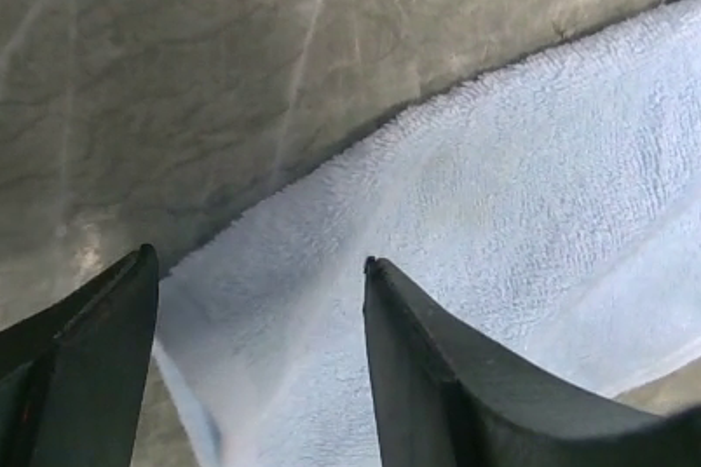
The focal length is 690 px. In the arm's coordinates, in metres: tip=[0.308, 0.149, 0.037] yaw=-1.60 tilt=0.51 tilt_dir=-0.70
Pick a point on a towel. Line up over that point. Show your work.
Towel: at (621, 203)
Going straight down, the gripper lands at: (227, 208)
Offset right in the picture: about 0.117 m
Offset up in the picture: about -0.013 m
Picture right, in the arm's axes = (cos(yaw), sin(yaw)) = (cos(-1.60), sin(-1.60)) = (-0.029, -1.000)
Picture up, in the arm's axes = (-sin(yaw), cos(yaw)) = (1.000, -0.029)
Move = offset right * picture right + offset up * picture up = 0.117 * (-0.029, -1.000) + (-0.013) * (1.000, -0.029) = (-0.016, -0.117) m
Goal = tip + move = (0.308, 0.149) + (-0.016, -0.117) = (0.292, 0.032) m
Distance to move = sqrt((-0.016)^2 + (-0.117)^2) = 0.118 m
Lined up before moving (within 0.02 m)? 0.118 >= 0.02, so no
